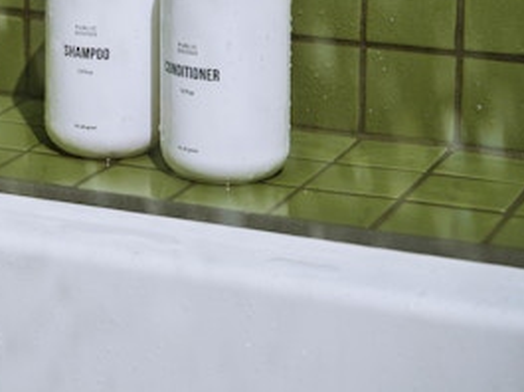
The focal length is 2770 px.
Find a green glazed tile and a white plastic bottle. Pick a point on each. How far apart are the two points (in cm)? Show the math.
Green glazed tile: at (410, 99), depth ≈ 167.0 cm
White plastic bottle: at (224, 44), depth ≈ 157.4 cm
Difference in the image plane ≈ 12.7 cm
Depth difference = 167.0 - 157.4 = 9.6 cm
Straight-line distance = sqrt(difference in the image plane^2 + depth difference^2) = sqrt(12.7^2 + 9.6^2) = 15.9 cm
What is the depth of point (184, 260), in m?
1.50
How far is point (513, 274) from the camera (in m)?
1.46
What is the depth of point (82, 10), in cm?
164.0
